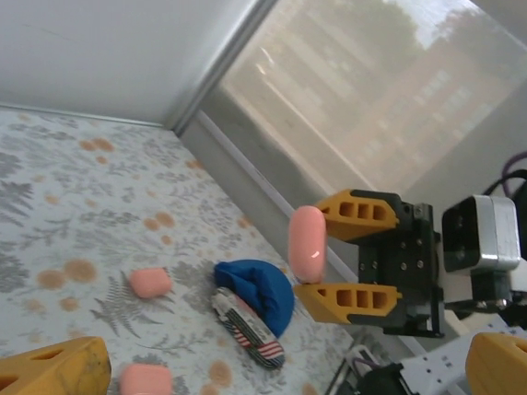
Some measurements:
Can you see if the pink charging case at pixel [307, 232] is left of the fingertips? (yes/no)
no
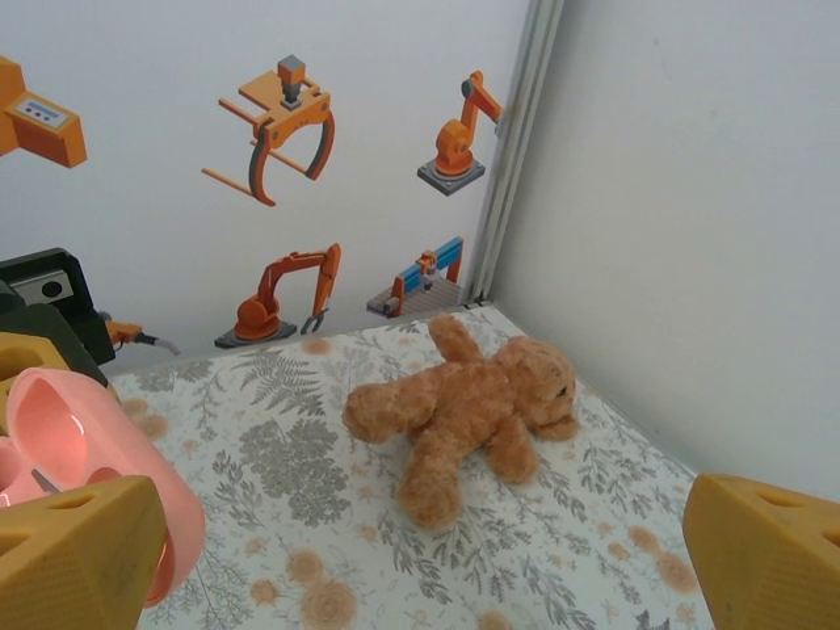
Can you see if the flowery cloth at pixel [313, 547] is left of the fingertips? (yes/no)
yes
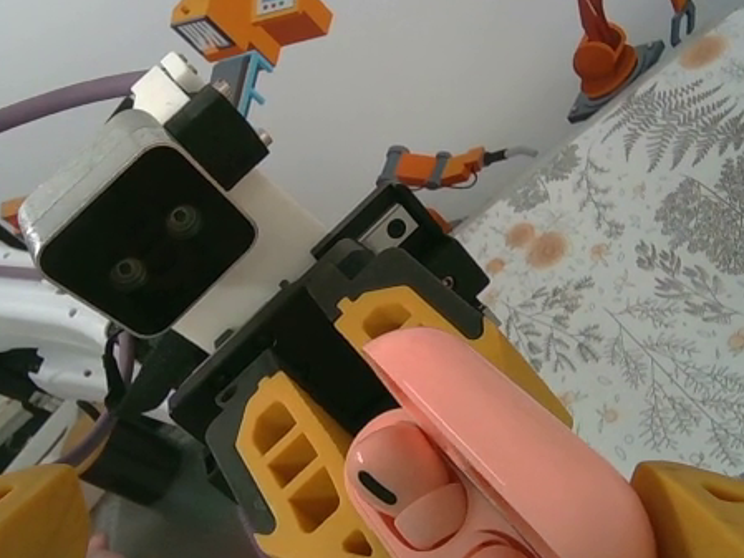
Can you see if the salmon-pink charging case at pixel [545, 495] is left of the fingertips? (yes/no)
no
